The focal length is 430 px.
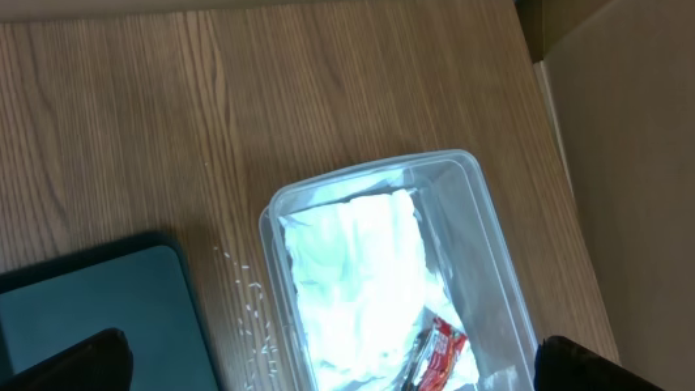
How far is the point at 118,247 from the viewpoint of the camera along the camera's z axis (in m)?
0.372

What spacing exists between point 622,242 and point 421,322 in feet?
0.854

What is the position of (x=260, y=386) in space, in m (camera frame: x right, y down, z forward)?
(-0.080, 0.176, 0.383)

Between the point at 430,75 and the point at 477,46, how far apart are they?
0.080m

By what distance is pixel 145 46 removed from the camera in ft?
1.379

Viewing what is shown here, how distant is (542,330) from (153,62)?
19.67 inches

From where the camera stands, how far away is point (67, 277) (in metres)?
0.359

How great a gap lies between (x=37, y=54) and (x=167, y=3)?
13.2cm

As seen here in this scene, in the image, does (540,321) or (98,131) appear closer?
(98,131)

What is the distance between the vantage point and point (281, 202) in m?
0.345

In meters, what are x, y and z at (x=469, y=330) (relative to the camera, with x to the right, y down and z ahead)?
(0.121, 0.134, 0.422)

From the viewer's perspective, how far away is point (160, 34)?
16.78 inches

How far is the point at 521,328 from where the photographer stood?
14.09 inches

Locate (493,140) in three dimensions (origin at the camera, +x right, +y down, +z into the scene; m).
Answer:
(0.170, -0.064, 0.503)

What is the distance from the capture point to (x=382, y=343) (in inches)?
15.72

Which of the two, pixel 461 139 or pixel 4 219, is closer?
pixel 4 219

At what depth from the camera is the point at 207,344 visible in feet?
1.237

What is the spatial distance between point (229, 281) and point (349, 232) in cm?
12.4

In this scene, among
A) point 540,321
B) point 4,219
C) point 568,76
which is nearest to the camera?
point 4,219

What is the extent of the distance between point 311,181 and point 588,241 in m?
0.387

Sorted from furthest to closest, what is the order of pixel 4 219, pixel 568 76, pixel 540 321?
pixel 568 76, pixel 540 321, pixel 4 219

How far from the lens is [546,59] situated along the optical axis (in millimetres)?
570

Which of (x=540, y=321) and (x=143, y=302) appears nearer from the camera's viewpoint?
(x=143, y=302)
